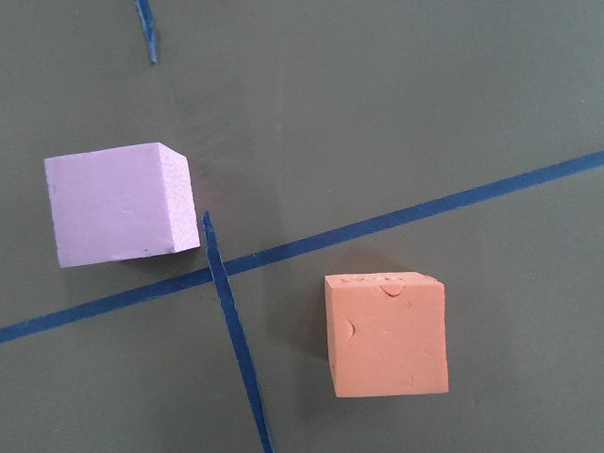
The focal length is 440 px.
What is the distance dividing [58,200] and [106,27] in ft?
0.426

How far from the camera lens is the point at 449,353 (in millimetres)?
292

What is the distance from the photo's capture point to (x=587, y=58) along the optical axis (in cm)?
29.3

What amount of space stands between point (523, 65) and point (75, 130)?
0.299 metres

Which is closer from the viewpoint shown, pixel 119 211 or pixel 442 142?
pixel 119 211

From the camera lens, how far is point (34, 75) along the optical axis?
0.941 feet

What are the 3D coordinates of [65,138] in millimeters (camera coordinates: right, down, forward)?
(-155, -60, 288)

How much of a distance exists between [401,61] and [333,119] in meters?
0.059

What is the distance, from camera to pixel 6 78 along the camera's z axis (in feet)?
0.940

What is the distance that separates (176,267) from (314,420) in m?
0.136

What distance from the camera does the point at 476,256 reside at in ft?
0.961

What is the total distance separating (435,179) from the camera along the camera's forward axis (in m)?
0.292

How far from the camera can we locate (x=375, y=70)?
0.290 m

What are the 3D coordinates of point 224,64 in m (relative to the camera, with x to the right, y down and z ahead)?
(-0.052, -0.108, 0.289)

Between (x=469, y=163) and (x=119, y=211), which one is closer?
(x=119, y=211)

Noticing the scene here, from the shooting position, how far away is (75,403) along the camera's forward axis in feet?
0.947

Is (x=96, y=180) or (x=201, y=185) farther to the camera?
(x=201, y=185)

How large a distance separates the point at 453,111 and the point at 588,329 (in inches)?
6.79

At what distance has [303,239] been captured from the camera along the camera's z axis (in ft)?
0.954

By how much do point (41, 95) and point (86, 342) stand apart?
16.5 centimetres

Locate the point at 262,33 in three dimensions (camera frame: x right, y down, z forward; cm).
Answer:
(-2.6, -12.9, 28.9)
